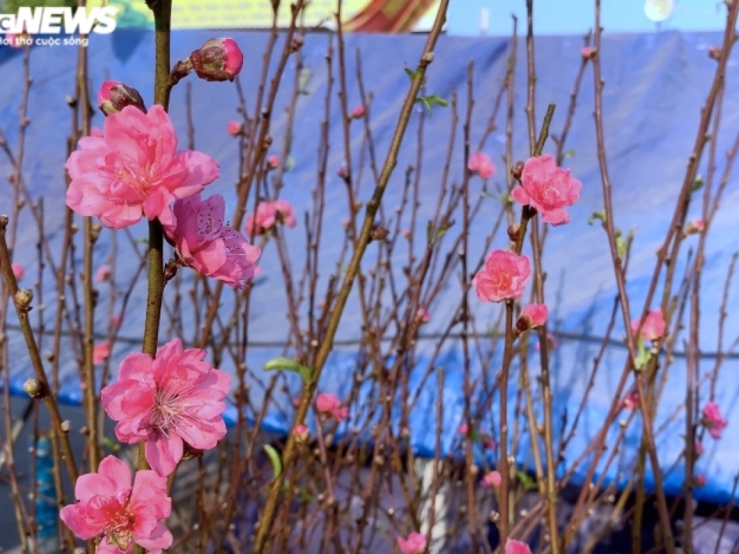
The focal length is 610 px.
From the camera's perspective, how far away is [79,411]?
2798mm

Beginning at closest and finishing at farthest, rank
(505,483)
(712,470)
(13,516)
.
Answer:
(505,483) < (712,470) < (13,516)

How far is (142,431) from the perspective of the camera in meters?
0.33

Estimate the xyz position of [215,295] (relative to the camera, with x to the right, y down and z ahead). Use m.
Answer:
(-0.20, 0.02, 0.80)

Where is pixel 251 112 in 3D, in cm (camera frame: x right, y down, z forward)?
(-51, -70, 261)

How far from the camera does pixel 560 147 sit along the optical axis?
3.39 ft

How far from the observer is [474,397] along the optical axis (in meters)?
1.76

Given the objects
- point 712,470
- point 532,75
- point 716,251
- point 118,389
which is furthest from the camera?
point 716,251

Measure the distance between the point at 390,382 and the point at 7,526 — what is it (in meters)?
2.20

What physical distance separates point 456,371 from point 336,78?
1.42m

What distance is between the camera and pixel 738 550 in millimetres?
624

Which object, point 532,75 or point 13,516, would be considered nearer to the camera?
point 532,75

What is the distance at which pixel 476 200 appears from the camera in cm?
216

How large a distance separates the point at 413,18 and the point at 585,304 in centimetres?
219

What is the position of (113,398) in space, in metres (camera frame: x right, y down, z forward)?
(-0.13, 0.06, 0.31)

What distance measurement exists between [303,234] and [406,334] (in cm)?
147

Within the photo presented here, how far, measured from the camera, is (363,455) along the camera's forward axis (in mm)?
1134

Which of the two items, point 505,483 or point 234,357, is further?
point 234,357

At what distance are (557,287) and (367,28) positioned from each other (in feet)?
6.96

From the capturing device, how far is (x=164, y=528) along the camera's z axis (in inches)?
13.7

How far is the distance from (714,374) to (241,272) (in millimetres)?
879

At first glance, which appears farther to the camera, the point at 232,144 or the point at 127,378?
the point at 232,144

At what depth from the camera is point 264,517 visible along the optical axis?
50cm
